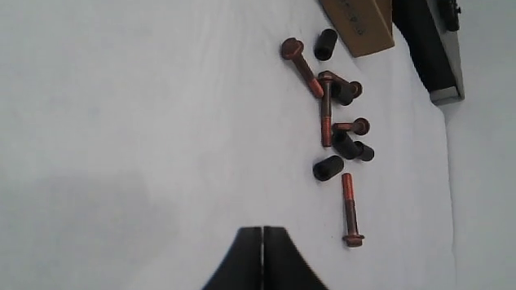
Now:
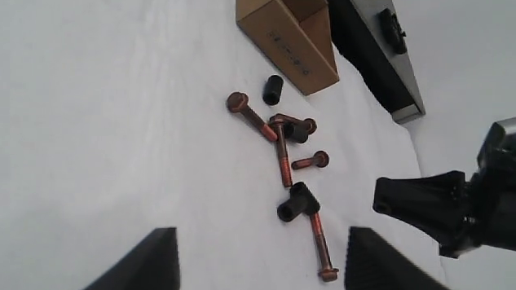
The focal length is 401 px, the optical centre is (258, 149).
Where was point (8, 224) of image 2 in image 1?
[67, 129]
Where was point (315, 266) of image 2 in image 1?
[341, 230]
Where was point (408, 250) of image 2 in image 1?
[426, 232]
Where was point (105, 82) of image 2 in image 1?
[169, 2]
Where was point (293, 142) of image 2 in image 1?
[337, 103]
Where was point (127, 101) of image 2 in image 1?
[188, 26]
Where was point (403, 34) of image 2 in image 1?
[458, 10]
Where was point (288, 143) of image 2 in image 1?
[332, 103]
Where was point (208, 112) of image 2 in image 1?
[262, 54]
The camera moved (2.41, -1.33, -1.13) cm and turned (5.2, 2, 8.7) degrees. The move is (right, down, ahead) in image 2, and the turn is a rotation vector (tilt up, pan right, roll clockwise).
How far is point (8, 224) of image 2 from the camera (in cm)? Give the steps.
In image 1: (67, 129)
Lens distortion: small
Without the rotation = (67, 129) rotated by (-5.2, -2, -8.7) degrees = (51, 196)
Disparity in x = 51 - 8 = 43 px
Pixels from centre = 51 - 258 = -207 px
Depth = (focal length · move right - pixels from centre · move ahead) / disparity = (401 · 2.41 - (-207) · (-1.13)) / 43 = (966.41 - 233.91) / 43 = 732.5 / 43 = 17.0 cm
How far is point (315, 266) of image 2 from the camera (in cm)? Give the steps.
In image 1: (341, 230)
Lens distortion: small
Without the rotation = (341, 230) rotated by (-5.2, -2, -8.7) degrees = (342, 255)
Disparity in x = 342 - 315 = 27 px
Pixels from centre = 342 - 258 = 84 px
Depth = (focal length · move right - pixels from centre · move ahead) / disparity = (401 · 2.41 - 84 · (-1.13)) / 27 = (966.41 - (-94.92)) / 27 = 1061.33 / 27 = 39.3 cm
